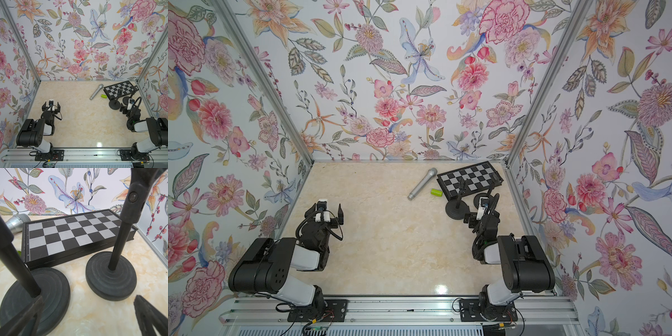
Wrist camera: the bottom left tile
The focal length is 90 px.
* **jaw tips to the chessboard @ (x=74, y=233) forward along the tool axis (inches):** 8
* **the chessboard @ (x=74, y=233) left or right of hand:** left
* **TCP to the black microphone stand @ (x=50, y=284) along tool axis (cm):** 7
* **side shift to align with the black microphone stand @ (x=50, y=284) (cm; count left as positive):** 7
